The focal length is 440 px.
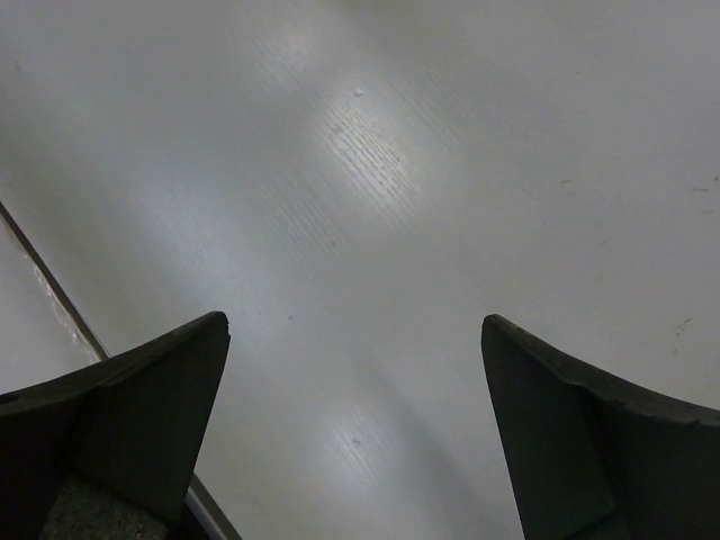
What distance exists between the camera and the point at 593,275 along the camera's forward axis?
0.283 meters

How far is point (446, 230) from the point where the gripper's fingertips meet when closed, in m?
0.166

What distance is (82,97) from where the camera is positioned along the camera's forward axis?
1.136 ft

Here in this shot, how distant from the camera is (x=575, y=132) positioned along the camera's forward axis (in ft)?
0.934

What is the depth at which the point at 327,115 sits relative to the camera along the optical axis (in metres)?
0.313

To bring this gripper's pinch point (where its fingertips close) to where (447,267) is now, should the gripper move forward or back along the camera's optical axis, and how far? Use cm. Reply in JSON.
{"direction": "forward", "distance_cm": 15.0}

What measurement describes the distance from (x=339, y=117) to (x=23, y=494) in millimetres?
285

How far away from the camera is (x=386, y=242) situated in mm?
306

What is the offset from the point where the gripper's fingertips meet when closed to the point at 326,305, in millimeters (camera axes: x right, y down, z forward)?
(-25, 8, 164)

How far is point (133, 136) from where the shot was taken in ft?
1.112

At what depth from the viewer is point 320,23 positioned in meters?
0.314

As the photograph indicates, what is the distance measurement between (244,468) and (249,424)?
1.32 inches

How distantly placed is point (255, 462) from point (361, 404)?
0.093 meters

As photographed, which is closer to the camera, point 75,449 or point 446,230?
point 75,449

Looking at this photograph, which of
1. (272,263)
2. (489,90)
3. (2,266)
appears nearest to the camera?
(489,90)

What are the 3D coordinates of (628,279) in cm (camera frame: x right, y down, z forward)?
(16.5, 0.8, 28.0)

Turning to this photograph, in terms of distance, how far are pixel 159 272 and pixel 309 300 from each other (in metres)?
0.121

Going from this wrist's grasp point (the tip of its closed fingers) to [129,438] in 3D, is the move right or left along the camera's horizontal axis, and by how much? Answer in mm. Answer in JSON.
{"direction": "left", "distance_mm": 44}

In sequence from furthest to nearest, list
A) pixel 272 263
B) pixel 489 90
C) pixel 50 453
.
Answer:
1. pixel 272 263
2. pixel 489 90
3. pixel 50 453

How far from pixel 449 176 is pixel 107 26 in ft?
0.961

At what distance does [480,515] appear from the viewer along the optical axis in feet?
0.973

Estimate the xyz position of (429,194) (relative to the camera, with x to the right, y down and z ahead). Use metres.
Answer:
(0.040, -0.049, 0.301)

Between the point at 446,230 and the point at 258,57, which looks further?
the point at 258,57

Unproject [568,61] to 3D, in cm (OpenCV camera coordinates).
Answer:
(13.0, -13.4, 28.5)

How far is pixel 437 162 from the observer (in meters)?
0.300

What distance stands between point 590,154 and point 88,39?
38.6 cm

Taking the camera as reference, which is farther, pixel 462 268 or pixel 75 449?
pixel 462 268
